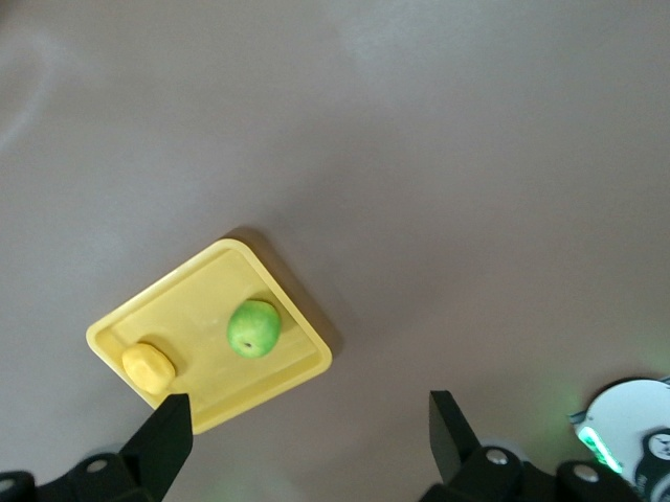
**Question:** How far into the scene is the spot at pixel column 294, row 129, counting from the camera? Measure in centimetres. Return JSON.
**Answer:** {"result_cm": 53}

**Question:** How far apart are the spot at pixel column 350, row 325 and the spot at pixel column 408, row 229 in real space, point to point? Measure in centimetres. Return JSON.
**Answer:** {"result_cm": 18}

**Question:** Can you tell how far the spot at pixel column 130, row 144 is from the camera? Measure in centimetres. Return JSON.
**Answer:** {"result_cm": 55}

**Question:** distance camera the spot at pixel column 141, row 307
Measure in centimetres. Return JSON.
**Answer:** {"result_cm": 65}

**Question:** What's the distance from my viewpoint to the spot at pixel column 408, row 229? Measure in centimetres. Return JSON.
**Answer:** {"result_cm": 57}

